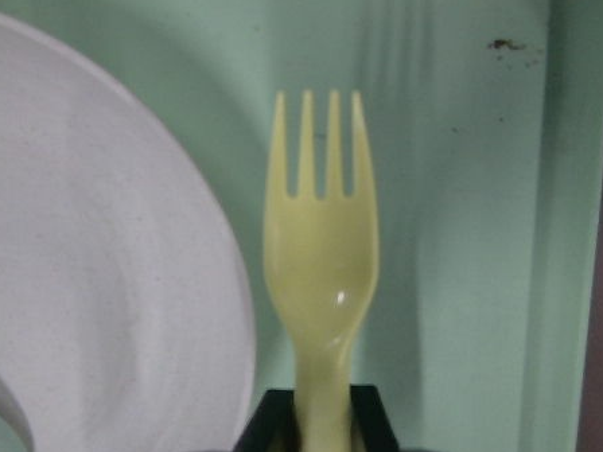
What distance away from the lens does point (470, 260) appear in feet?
0.69

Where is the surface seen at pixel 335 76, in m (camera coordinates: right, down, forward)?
(0.010, -0.045, 0.188)

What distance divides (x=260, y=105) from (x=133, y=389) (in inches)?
4.00

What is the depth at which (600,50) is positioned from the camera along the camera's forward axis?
18.6 centimetres

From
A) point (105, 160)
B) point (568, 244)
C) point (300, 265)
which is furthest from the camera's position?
point (568, 244)

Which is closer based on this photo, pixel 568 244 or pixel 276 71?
pixel 276 71

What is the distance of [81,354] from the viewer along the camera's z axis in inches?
7.90

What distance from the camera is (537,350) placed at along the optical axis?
21.9cm

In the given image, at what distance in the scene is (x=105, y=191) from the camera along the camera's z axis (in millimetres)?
186

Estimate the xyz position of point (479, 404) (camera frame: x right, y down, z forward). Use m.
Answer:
(0.062, 0.062, 0.223)

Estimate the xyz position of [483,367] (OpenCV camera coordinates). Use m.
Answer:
(0.062, 0.049, 0.220)

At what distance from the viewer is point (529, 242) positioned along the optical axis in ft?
0.69

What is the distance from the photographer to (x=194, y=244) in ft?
0.61

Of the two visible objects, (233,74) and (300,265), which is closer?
(300,265)

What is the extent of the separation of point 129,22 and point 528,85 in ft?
0.40

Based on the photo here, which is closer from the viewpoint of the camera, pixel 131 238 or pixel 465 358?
pixel 131 238

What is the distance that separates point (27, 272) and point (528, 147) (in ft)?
0.53

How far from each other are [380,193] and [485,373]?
7.5 cm

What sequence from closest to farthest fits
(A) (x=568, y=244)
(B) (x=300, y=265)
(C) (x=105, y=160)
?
(B) (x=300, y=265) → (C) (x=105, y=160) → (A) (x=568, y=244)

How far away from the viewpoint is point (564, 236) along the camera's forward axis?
20.6 centimetres

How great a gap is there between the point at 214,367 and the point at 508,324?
3.93 inches

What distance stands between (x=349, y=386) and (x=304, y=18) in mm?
105

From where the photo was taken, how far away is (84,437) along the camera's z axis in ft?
0.69
